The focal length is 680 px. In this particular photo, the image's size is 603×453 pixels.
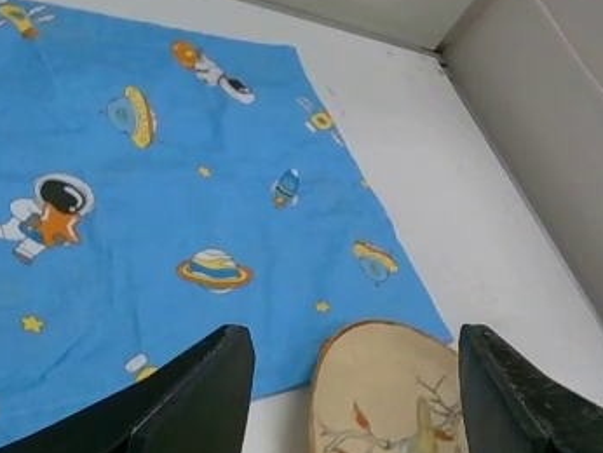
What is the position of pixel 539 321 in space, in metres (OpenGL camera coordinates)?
(0.254, -0.101, -0.703)

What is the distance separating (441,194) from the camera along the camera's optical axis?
74.8cm

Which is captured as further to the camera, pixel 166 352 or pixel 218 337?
pixel 166 352

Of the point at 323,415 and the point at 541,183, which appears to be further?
the point at 541,183

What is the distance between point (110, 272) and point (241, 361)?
323mm

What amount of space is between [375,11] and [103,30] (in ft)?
1.394

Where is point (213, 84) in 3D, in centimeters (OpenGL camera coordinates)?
(-7.7, 12.6, -62.9)

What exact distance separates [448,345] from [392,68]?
0.424 meters

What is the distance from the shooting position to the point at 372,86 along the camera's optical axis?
80.9 cm

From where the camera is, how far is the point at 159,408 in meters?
0.096

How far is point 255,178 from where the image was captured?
0.583m

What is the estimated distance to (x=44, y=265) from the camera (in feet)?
1.395

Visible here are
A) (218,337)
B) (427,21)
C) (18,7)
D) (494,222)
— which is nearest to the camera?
(218,337)

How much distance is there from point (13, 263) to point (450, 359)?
34.0 cm

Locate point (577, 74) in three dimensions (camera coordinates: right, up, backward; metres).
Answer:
(0.359, 0.199, -0.862)

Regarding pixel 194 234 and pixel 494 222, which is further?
pixel 494 222

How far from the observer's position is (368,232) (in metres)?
0.626

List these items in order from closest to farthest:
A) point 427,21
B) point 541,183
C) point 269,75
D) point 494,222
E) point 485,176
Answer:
point 269,75, point 494,222, point 485,176, point 541,183, point 427,21

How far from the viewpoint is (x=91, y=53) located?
1.855 ft

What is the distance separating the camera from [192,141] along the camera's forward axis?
1.859ft

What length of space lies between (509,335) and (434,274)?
3.95 inches

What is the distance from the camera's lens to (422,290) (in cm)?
61.9

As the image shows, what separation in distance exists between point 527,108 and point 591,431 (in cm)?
90.3
